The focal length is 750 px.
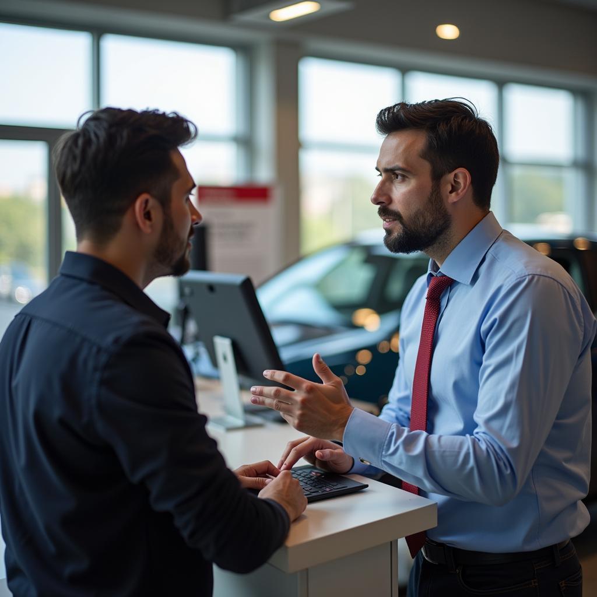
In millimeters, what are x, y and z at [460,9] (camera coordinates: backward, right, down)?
(-7062, 1534, -2738)

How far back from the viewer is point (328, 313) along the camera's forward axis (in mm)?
3801

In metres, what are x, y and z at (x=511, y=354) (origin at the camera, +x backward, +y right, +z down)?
(-1.44, 0.41, 0.11)

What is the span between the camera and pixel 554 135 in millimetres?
9336

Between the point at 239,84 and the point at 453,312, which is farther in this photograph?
the point at 239,84

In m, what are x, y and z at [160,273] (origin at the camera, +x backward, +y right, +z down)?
(-1.31, -0.24, -0.04)

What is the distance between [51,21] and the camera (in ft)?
19.0

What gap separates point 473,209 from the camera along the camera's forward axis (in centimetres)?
172

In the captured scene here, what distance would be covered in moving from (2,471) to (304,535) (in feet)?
1.77

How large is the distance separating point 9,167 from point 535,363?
16.0 feet

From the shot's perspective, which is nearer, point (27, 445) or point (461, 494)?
point (27, 445)

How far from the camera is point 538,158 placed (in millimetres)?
9156

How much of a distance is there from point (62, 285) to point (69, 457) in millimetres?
281

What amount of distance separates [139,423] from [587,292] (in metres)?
2.60

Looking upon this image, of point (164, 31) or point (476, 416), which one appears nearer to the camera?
point (476, 416)

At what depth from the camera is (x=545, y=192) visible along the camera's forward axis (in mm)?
9289

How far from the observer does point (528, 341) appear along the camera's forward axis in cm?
143

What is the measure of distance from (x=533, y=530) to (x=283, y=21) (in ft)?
12.8

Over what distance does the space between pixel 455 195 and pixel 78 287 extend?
904mm

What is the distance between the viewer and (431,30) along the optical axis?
280 inches

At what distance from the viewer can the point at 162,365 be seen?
1.10 m

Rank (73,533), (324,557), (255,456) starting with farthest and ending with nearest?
1. (255,456)
2. (324,557)
3. (73,533)

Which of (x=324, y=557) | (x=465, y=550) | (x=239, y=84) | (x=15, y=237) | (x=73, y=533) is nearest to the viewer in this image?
(x=73, y=533)
